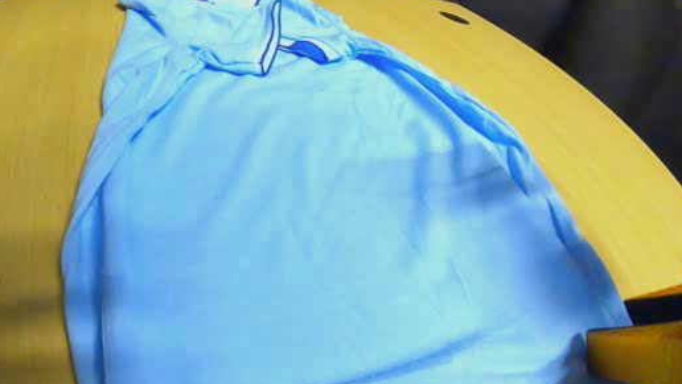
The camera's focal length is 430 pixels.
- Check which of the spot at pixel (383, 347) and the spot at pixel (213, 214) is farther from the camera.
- The spot at pixel (213, 214).
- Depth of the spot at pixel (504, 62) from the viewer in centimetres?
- About 53.8 cm.
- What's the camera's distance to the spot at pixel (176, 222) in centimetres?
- About 18.5 cm.
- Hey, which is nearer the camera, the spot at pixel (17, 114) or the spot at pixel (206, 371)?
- The spot at pixel (206, 371).
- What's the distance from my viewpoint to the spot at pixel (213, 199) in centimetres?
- About 20.3 cm.
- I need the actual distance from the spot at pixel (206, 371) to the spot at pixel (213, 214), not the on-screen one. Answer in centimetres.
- About 8.6 cm.
